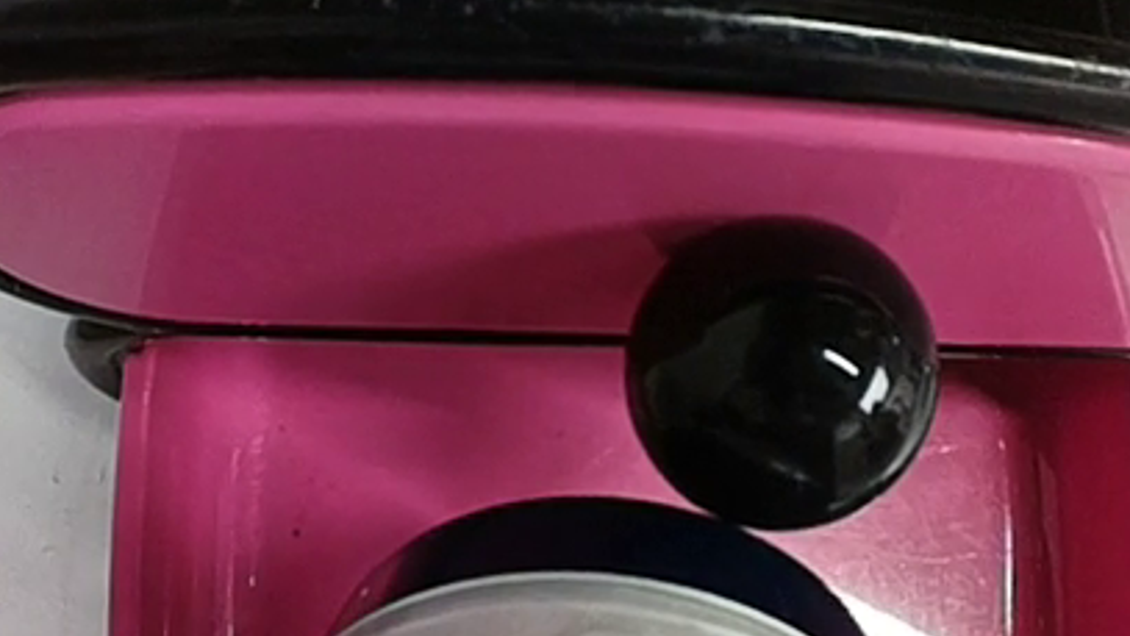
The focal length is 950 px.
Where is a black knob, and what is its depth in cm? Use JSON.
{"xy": [781, 362], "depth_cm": 8.1}
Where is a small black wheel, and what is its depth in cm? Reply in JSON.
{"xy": [98, 356], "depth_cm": 13.6}
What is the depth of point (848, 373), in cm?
8.0
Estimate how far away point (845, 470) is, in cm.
8.2
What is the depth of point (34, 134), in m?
0.069
